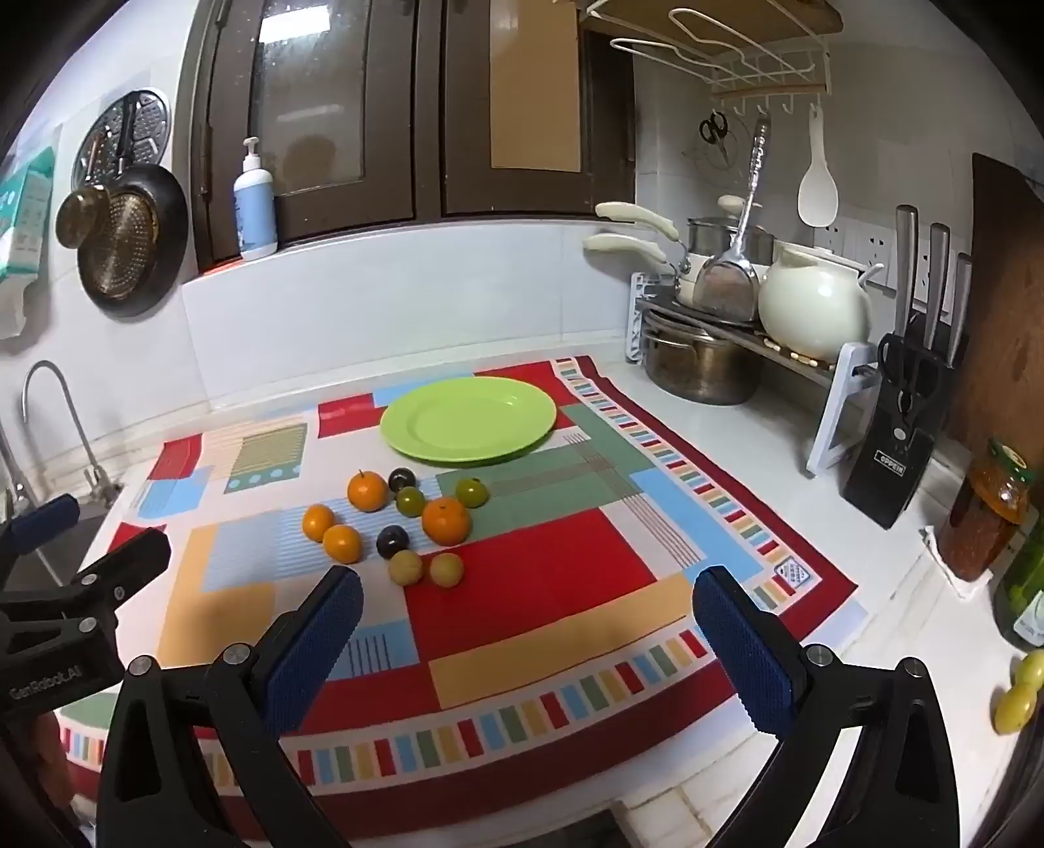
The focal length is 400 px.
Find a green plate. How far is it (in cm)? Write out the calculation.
Location: (465, 419)
Edges: (380, 426), (556, 414)
Span in the image = sqrt((556 - 380)^2 + (426 - 414)^2) = 176 px
True span: about 21.7 cm
Distance from the camera = focal length * true span / span in the image = 400 * 21.7 / 176 = 49.3 cm
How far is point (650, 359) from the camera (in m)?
0.611
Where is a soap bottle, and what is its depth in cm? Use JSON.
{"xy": [255, 201], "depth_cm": 37.2}
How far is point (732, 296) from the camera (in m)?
0.466
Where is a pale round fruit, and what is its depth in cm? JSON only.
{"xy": [447, 566], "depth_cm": 28.4}
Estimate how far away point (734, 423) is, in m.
0.514
